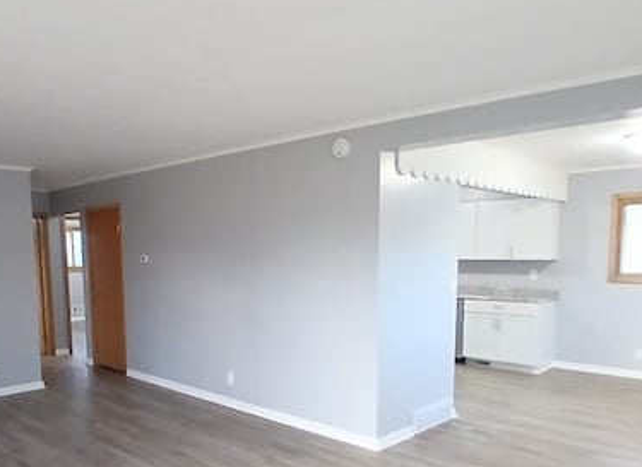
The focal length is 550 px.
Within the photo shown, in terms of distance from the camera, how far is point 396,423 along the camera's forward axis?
4.16 m

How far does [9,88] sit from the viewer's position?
2.97m

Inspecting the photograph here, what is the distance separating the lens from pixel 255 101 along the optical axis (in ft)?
11.3

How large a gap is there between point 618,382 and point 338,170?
4292 mm

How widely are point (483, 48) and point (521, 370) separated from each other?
5.02 metres

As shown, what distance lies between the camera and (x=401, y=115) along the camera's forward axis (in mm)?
3829

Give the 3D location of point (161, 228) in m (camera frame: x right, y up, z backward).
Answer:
(-1.69, 0.04, -5.78)

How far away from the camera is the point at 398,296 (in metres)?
4.18

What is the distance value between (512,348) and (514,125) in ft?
13.2

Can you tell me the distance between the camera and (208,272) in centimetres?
528

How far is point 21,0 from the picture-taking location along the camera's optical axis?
6.57 feet

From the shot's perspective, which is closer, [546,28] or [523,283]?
[546,28]

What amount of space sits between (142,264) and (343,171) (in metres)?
2.95

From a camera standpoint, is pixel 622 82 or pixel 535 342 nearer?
pixel 622 82

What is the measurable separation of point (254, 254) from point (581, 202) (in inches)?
168

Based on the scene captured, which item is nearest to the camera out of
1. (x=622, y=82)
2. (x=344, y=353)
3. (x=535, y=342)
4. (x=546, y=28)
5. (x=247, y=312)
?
(x=546, y=28)

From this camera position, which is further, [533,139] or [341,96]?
[533,139]

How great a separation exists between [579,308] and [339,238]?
4.05 meters

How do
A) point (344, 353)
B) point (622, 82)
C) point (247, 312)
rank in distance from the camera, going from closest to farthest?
1. point (622, 82)
2. point (344, 353)
3. point (247, 312)

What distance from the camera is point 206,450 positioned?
3.93 metres

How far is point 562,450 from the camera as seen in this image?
4032 mm

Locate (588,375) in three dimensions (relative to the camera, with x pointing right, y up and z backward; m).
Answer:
(3.14, -1.70, -6.49)

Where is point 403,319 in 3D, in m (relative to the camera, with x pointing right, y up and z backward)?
(0.63, -0.67, -4.23)
